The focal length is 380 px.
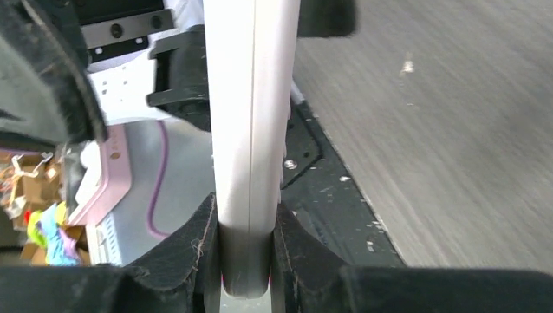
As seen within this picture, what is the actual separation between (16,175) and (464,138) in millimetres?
3673

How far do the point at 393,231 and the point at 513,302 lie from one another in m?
0.307

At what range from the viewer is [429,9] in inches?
13.10

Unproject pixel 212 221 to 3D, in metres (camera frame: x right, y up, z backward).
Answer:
(-0.020, -0.020, -0.115)

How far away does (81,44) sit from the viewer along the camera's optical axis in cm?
13.4

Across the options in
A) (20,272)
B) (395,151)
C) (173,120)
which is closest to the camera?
(20,272)

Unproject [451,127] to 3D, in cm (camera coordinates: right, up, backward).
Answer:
(13.9, 2.3, -30.6)

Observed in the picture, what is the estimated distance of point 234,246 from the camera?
0.108 m

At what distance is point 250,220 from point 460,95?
0.263m

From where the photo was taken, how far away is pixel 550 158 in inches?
10.20

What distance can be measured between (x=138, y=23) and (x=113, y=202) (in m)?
0.602

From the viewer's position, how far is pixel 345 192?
1.189 feet

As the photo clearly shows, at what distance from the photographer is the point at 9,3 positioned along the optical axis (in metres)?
0.070

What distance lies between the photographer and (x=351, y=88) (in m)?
0.376

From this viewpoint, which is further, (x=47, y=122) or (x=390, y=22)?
(x=390, y=22)

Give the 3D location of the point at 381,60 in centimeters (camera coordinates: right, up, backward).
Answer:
(9.8, 9.0, -35.7)

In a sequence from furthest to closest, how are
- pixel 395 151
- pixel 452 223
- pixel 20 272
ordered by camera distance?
pixel 395 151, pixel 452 223, pixel 20 272

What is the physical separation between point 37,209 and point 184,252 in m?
3.392

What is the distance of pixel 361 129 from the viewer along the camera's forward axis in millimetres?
361

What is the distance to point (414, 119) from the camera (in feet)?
1.074

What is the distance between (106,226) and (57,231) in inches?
80.67

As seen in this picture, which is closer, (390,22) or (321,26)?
(321,26)
